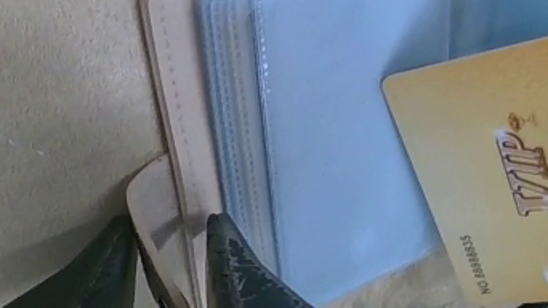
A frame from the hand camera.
Looking at this frame, how far are the fingertips from the open beige leather-like card holder located at (169, 39), in centimetres? Roughly is fine. Answer: It's 4 centimeters.
Tell me which way, left or right, the TCP should go for the gold plastic VIP card located at (518, 156). Answer: Right, that's it.
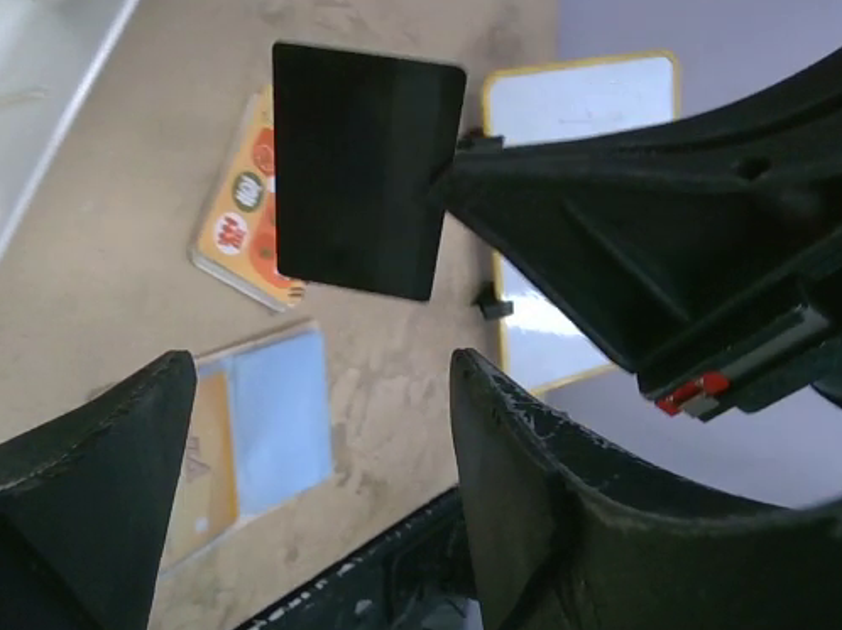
Looking at this frame, how far are the fingertips from the black card, in centimetres? Roughly is fine. Answer: It's 7 centimeters.
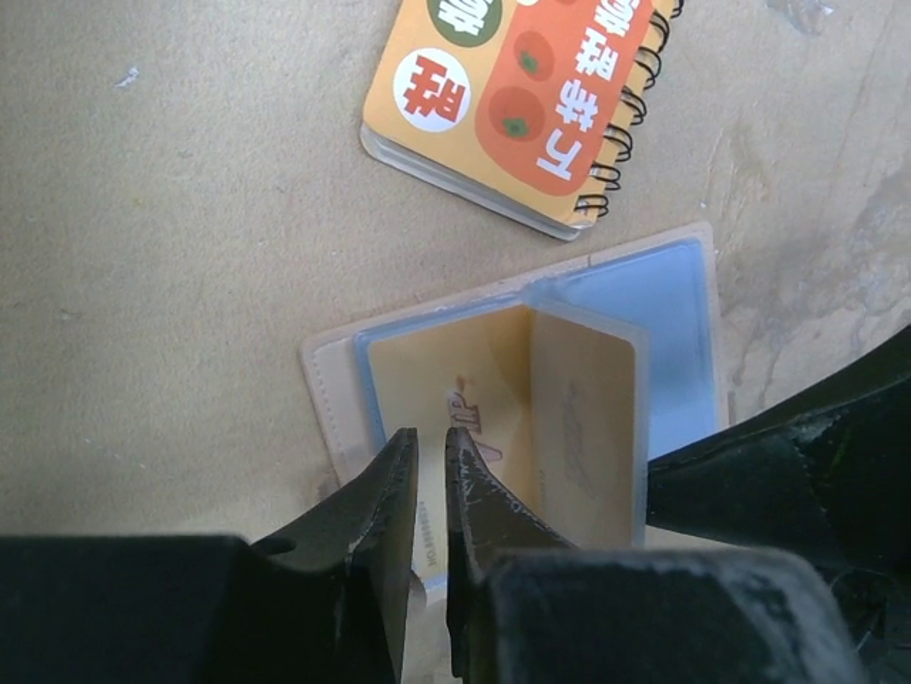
Looking at this frame, how far are the fingertips from the card holder located at (330, 399), in centimetres? Roughly is fine. Answer: It's 4 centimeters.
